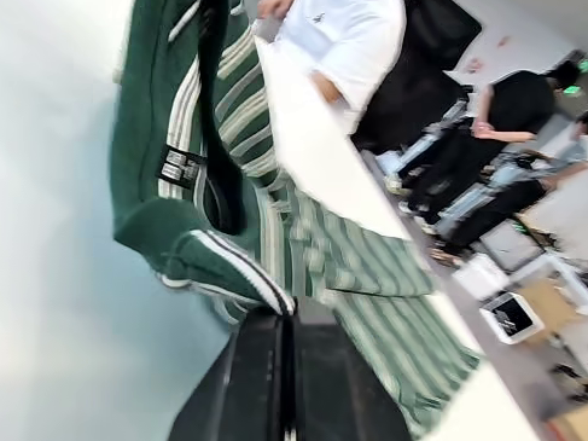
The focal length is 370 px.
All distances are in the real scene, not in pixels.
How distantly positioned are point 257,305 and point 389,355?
23.1 cm

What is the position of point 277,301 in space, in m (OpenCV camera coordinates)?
(-0.004, 0.018, 0.081)

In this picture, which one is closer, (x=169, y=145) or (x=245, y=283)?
(x=245, y=283)

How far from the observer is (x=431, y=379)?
0.301m

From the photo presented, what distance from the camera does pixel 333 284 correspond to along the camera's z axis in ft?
0.929

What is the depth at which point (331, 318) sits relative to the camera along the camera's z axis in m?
0.077

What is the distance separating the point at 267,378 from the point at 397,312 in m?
0.298

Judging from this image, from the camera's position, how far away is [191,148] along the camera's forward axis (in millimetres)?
175

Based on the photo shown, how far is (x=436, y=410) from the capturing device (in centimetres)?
28.4

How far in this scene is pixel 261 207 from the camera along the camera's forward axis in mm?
239

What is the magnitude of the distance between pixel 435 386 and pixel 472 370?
95 millimetres

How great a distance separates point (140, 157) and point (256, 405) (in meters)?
0.128

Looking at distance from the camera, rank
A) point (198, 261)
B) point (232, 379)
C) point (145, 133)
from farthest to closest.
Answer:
point (145, 133) → point (198, 261) → point (232, 379)

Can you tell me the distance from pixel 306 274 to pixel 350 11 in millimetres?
973

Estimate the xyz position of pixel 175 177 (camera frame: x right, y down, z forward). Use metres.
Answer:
(-0.053, -0.019, 0.169)

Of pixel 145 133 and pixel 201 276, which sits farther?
pixel 145 133

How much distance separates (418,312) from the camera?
1.199 ft

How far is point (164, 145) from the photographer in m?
0.163

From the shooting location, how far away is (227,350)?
69 mm

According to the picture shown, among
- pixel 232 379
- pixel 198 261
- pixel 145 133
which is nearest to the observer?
pixel 232 379

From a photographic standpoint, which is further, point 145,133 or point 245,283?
point 145,133

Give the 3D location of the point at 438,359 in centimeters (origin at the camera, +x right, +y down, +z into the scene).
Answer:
(13.6, 13.0, 33.0)

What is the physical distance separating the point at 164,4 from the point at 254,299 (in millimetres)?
134
